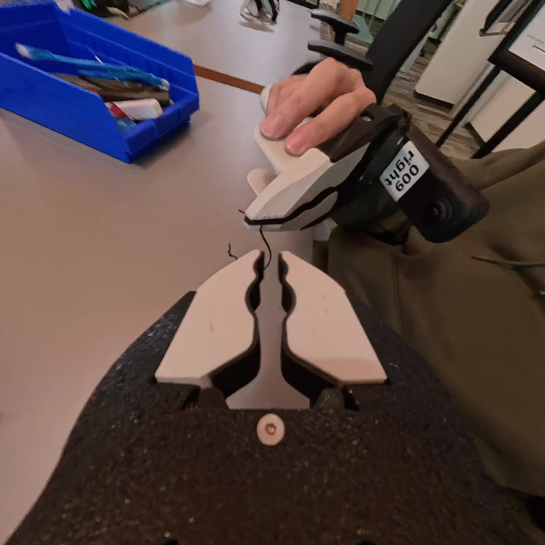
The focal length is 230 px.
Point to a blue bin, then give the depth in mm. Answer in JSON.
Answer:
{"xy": [88, 112], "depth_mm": 318}

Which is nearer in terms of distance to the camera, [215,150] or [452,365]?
[452,365]

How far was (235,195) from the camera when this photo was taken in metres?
0.394

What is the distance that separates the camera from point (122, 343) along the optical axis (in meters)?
0.242

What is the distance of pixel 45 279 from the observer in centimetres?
25.9

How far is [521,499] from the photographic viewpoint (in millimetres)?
199

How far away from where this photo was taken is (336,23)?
107.0 centimetres

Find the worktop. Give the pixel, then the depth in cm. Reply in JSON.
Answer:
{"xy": [88, 236], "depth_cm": 29.9}

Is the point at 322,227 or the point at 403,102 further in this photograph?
the point at 403,102

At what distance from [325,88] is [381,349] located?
0.518 ft

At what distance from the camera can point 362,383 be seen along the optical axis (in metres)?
0.062

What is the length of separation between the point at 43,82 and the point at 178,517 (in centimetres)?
48.8

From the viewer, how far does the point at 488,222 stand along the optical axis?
26.6 centimetres

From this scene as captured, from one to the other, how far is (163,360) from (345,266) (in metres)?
0.274

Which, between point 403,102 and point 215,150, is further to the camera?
point 403,102

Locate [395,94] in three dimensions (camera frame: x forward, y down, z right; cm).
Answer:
(314.1, -243.9, 168.7)

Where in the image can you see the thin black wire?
(264, 240)

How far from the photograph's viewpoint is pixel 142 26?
0.661 m

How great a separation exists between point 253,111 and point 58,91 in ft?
1.245

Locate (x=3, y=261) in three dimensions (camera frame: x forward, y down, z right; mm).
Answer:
(261, -13, -307)
